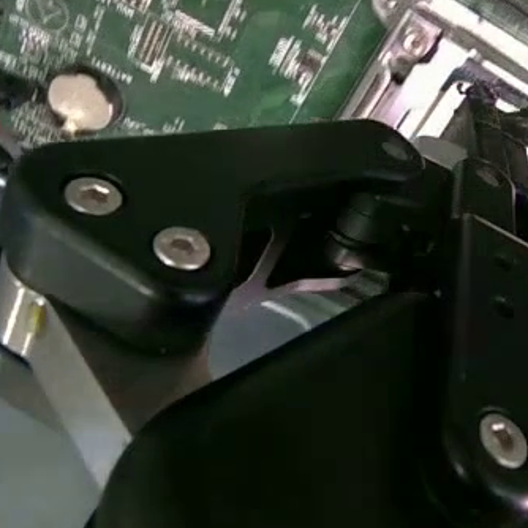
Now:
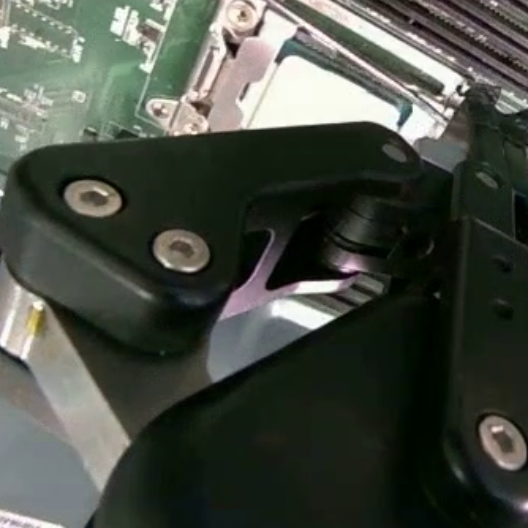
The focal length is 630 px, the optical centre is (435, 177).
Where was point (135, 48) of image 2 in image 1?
[290, 79]
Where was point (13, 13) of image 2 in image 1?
[172, 46]
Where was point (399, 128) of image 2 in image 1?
out of view
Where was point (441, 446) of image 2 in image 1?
on the gripper
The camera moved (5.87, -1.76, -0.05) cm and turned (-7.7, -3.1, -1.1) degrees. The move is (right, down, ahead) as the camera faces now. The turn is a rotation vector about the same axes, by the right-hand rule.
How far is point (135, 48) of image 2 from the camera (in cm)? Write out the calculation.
Match in image 1: (290, 79)
Lens distortion: small
Without the rotation = (290, 79) rotated by (7.7, 3.1, 1.1) degrees = (324, -11)
Shift in x = 324 − 135 = 189 px
Pixels from centre = 324 − 435 = -111 px
Depth = (focal length × move right − pixels from centre × move ahead) / shift = (630 × 5.87 − (-111) × (-0.05)) / 189 = (3698.1 − 5.55) / 189 = 3692.55 / 189 = 19.5 cm
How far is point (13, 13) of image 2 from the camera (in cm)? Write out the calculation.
Match in image 1: (172, 46)
Lens distortion: too large to triangulate
Depth ≈ 18.7 cm
